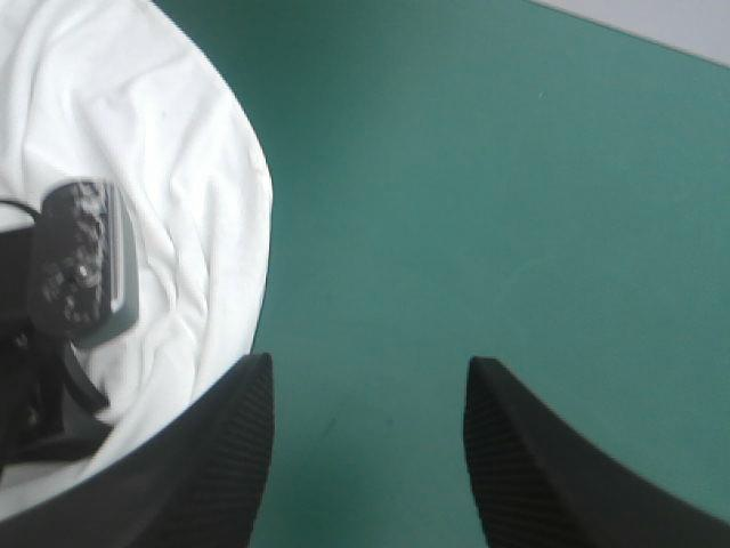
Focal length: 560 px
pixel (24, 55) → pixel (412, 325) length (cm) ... 33.8
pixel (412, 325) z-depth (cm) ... 37.2
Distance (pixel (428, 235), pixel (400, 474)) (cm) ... 15.7
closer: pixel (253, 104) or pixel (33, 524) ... pixel (33, 524)
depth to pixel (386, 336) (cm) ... 36.7
